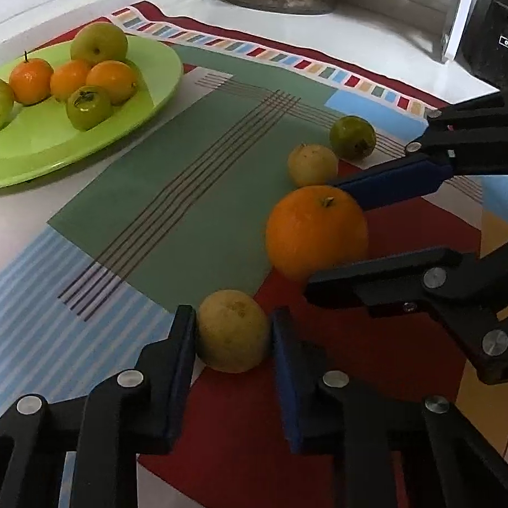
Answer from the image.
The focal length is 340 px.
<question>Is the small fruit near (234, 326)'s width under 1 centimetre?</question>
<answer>No</answer>
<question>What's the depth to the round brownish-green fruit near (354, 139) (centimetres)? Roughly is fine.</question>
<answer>18 centimetres</answer>
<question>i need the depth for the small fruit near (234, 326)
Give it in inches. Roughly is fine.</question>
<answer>4 inches</answer>
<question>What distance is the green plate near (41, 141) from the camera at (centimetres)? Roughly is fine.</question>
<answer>20 centimetres</answer>
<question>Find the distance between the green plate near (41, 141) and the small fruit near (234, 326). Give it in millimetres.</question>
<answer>183 millimetres</answer>
